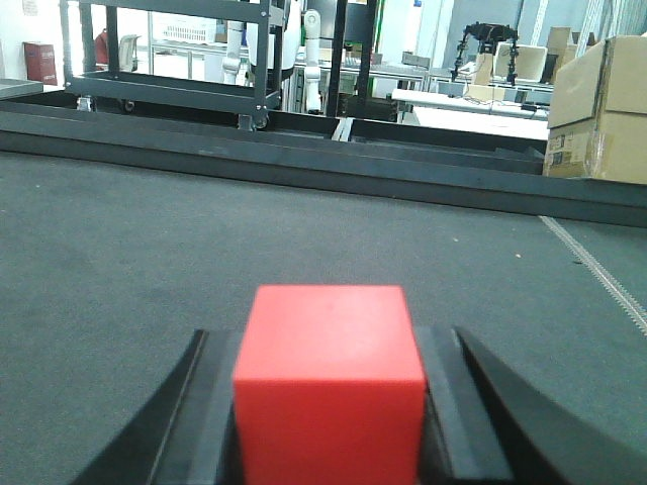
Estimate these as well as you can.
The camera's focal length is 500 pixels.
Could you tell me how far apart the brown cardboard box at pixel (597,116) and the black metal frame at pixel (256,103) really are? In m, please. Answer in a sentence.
The distance is about 1.027 m.
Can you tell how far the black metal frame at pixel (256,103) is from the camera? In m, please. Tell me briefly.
Approximately 1.610 m.
